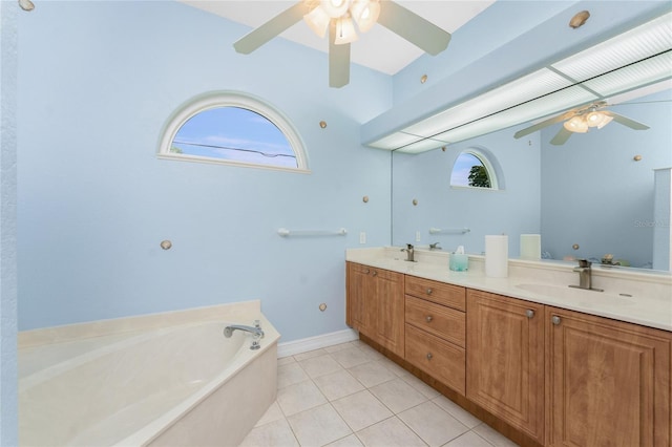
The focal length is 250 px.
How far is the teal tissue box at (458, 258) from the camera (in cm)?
205.7
